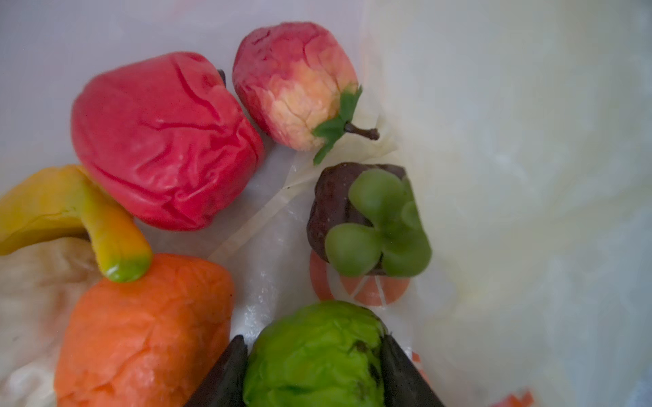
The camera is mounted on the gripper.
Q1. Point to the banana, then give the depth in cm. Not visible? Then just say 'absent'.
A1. (70, 208), 9.9 centimeters

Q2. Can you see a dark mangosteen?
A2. Yes

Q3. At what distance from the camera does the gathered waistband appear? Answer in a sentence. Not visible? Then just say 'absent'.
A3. absent

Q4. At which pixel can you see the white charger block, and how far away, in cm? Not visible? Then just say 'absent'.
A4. absent

